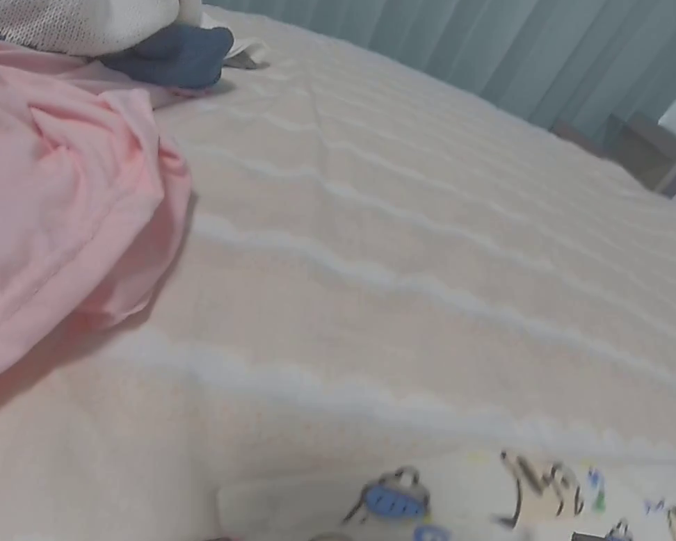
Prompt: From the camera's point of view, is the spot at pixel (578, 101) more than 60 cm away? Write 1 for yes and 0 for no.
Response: 1

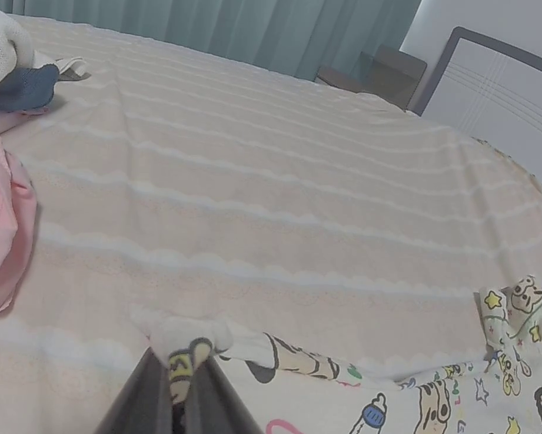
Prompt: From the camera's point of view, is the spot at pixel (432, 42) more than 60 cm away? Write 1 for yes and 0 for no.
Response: 1

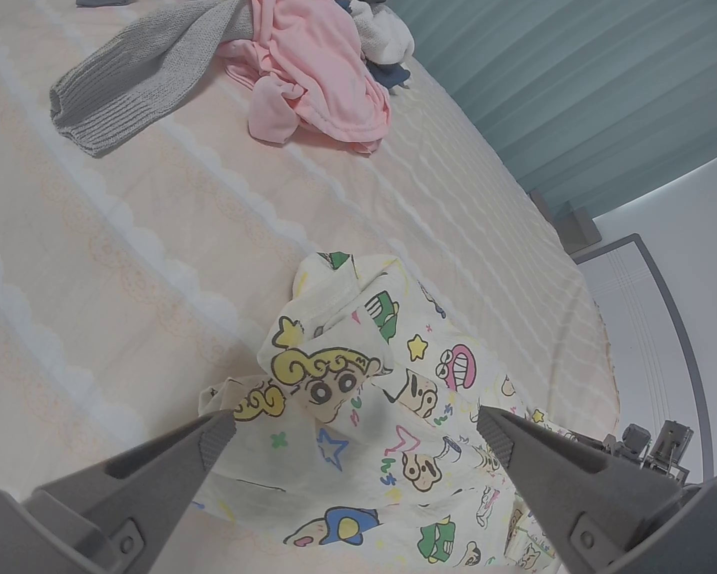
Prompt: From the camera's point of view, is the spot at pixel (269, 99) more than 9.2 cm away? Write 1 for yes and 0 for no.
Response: 1

